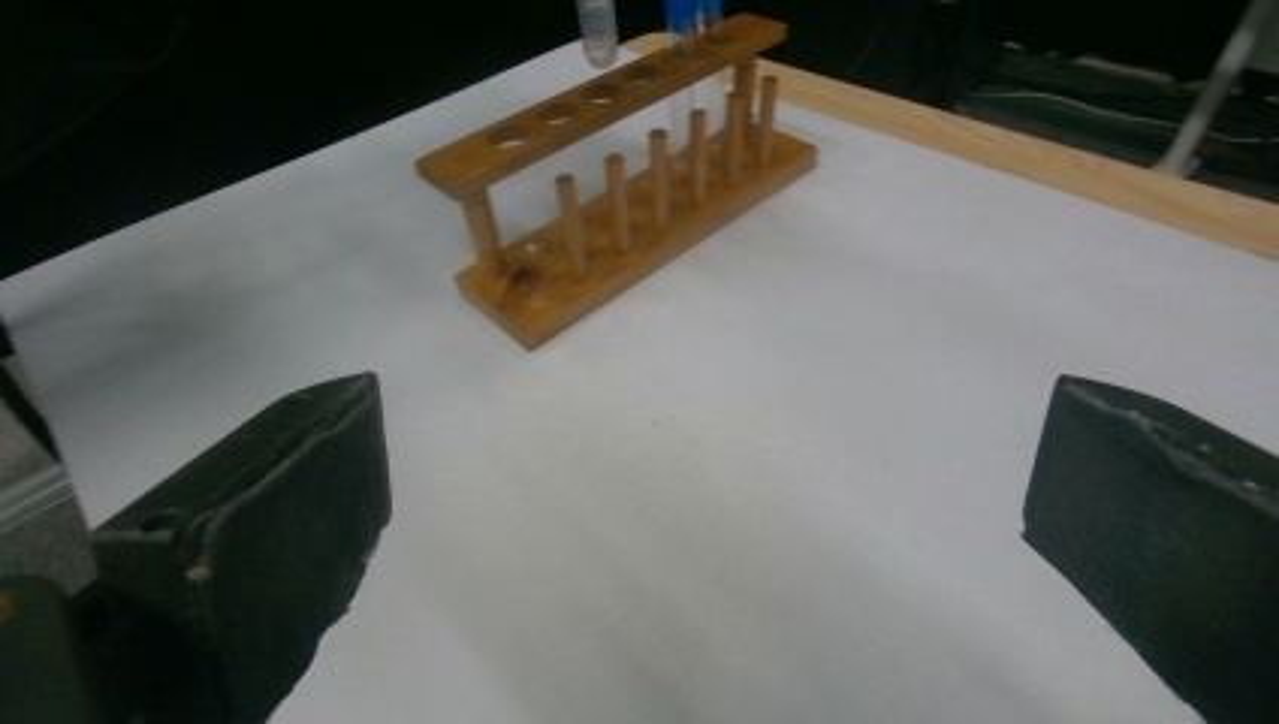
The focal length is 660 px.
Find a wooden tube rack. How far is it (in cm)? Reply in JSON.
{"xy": [538, 279], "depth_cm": 35.1}
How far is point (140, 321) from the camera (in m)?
0.375
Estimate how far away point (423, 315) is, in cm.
36.1
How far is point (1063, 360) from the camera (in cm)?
30.3
